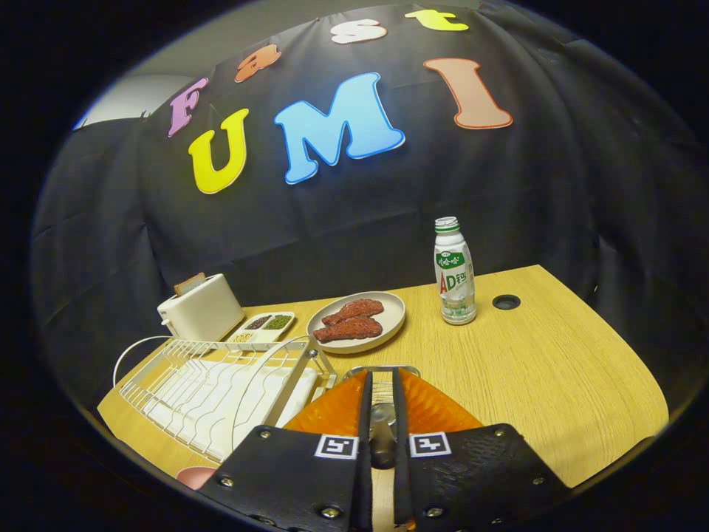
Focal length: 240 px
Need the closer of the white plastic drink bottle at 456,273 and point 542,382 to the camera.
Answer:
Point 542,382.
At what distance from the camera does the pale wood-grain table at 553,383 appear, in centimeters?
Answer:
About 17.2 cm.
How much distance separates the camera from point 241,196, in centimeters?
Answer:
About 65.8 cm.
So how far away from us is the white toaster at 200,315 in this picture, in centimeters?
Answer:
About 49.4 cm.
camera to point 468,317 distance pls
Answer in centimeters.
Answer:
About 35.0 cm.
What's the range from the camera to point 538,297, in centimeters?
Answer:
About 35.1 cm.
